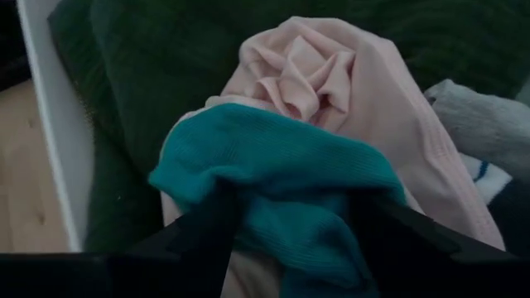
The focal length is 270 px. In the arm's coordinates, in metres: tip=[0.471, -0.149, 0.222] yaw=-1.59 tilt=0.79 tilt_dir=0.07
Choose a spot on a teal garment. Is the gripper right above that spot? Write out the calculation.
Teal garment: at (273, 177)
Where the gripper would land: (292, 195)
Error right in the picture ≈ -0.006 m
Error up in the picture ≈ 0.002 m
Picture right, in the arm's axes = (cos(yaw), sin(yaw)) = (cos(-1.59), sin(-1.59)) = (-0.019, -1.000)
Picture up, in the arm's axes = (-sin(yaw), cos(yaw)) = (1.000, -0.019)
Move = error right * picture right + error up * picture up = -0.006 * (-0.019, -1.000) + 0.002 * (1.000, -0.019) = (0.002, 0.006) m
Goal = tip + move = (0.471, -0.149) + (0.002, 0.006) = (0.473, -0.143) m
Distance to move = sqrt(0.002^2 + 0.006^2) = 0.006 m
Lined up (within 0.02 m)? 0.006 < 0.02, so yes
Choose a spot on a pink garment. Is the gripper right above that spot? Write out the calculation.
Pink garment: at (331, 75)
Where the gripper would land: (292, 195)
Error right in the picture ≈ 0.020 m
Error up in the picture ≈ 0.052 m
Picture right, in the arm's axes = (cos(yaw), sin(yaw)) = (cos(-1.59), sin(-1.59)) = (-0.019, -1.000)
Picture up, in the arm's axes = (-sin(yaw), cos(yaw)) = (1.000, -0.019)
Move = error right * picture right + error up * picture up = 0.020 * (-0.019, -1.000) + 0.052 * (1.000, -0.019) = (0.052, -0.021) m
Goal = tip + move = (0.471, -0.149) + (0.052, -0.021) = (0.523, -0.170) m
Distance to move = sqrt(0.052^2 + (-0.021)^2) = 0.056 m
Lined up (within 0.02 m)? 0.056 >= 0.02, so no
